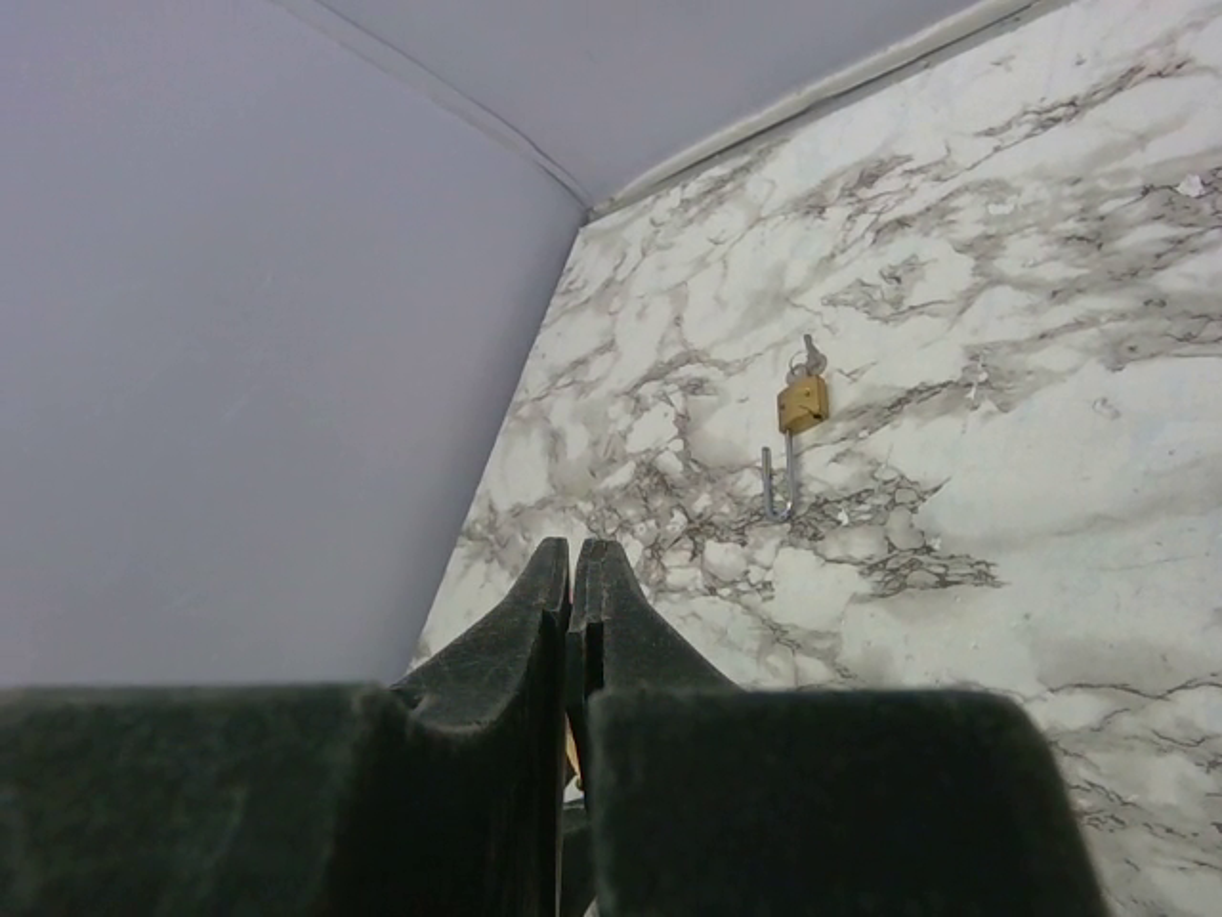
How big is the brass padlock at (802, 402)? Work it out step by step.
Actual span ~ 3.3 cm
Edge pixels: (802, 375), (802, 430)
Span in pixels = 430 - 375 = 55 px
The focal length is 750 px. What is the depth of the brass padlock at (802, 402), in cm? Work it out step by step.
Depth = focal length * actual span / span in pixels = 750 * 3.3 / 55 = 45.0 cm
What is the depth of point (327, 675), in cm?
71.9
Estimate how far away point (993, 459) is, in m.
0.335
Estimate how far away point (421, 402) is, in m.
0.762
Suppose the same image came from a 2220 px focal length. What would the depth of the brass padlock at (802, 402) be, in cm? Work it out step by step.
Depth = focal length * actual span / span in pixels = 2220 * 3.3 / 55 = 133.2 cm
